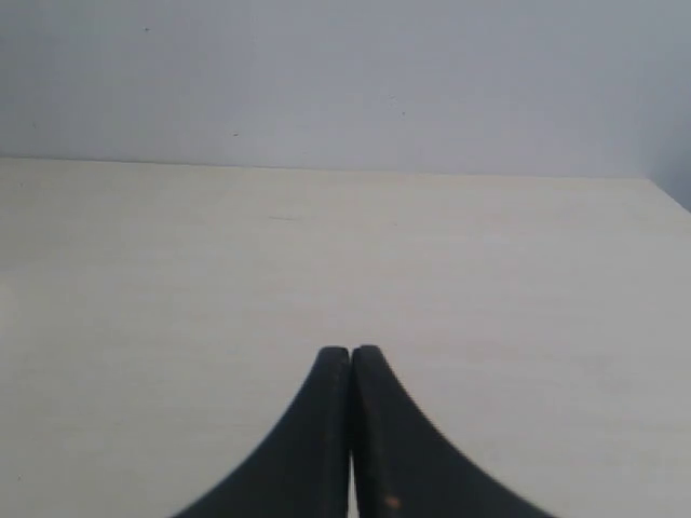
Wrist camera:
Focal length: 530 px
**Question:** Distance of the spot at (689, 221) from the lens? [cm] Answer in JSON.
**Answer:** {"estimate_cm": 63.1}

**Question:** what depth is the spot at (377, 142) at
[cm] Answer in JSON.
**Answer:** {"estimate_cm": 67.9}

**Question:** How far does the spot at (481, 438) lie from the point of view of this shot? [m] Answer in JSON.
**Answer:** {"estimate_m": 0.343}

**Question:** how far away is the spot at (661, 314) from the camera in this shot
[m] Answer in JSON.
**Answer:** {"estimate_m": 0.470}

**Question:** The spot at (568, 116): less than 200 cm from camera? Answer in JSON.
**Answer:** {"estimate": true}

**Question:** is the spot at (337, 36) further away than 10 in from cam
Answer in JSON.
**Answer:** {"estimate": true}

